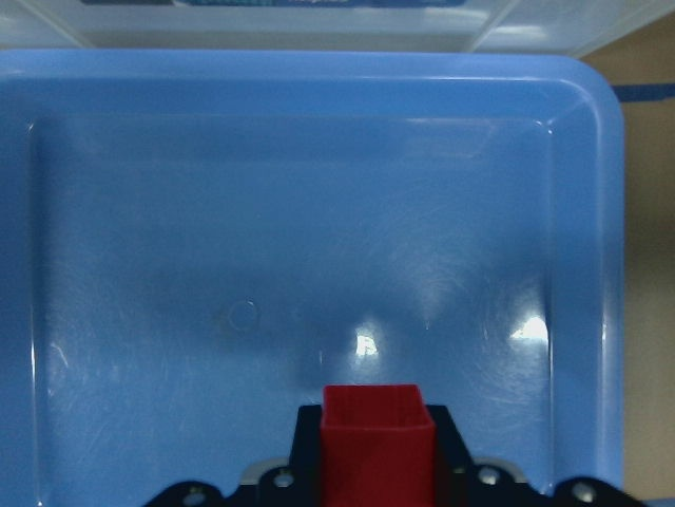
i need the depth for the spot at (113, 425) 260 millimeters
Checking: how far is the spot at (399, 132) from my camera right now? 267 millimeters
For this image, determine the depth of the spot at (110, 93). 241 millimeters
